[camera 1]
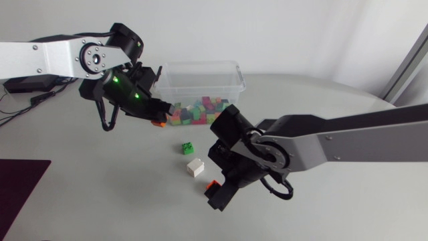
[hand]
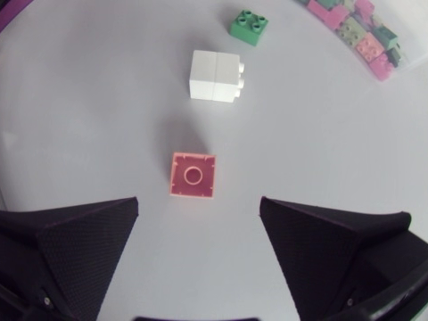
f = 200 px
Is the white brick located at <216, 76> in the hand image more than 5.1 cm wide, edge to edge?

Nope

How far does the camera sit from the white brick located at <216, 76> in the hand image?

Roughly 15.0 cm from the viewpoint.

